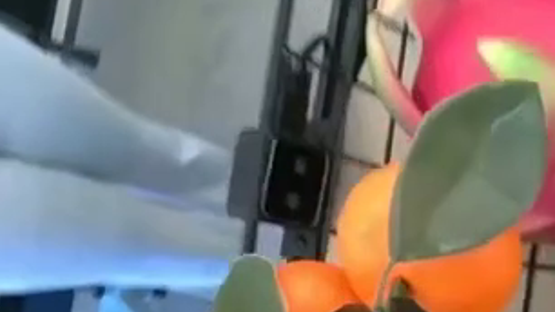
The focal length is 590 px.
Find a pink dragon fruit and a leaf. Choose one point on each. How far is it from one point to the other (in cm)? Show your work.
Pink dragon fruit: at (543, 24), depth ≈ 17.2 cm
Leaf: at (474, 164), depth ≈ 11.0 cm
Difference in the image plane ≈ 6.2 cm
Depth difference = 17.2 − 11.0 = 6.2 cm
Total distance = √(difference in the image plane² + depth difference²) = √(6.2² + 6.2²) = 8.8 cm
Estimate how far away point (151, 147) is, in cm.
90.4
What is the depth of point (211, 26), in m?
1.653
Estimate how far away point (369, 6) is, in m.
0.321
